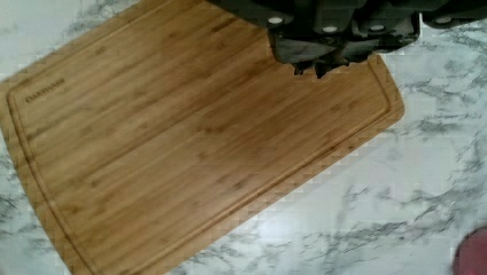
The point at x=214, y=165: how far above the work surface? Roughly 0.016 m.
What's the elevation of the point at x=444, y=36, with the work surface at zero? Roughly 0.000 m.
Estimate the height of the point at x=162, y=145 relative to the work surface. Roughly 0.015 m.
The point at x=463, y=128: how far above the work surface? Roughly 0.000 m.
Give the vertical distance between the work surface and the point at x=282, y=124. Roughly 0.017 m.
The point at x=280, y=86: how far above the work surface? Roughly 0.017 m.
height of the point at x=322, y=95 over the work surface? Roughly 0.018 m.
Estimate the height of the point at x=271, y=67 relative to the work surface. Roughly 0.017 m.
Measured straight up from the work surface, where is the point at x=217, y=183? Roughly 0.016 m.
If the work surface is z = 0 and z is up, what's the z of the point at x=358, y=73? Roughly 0.018 m.
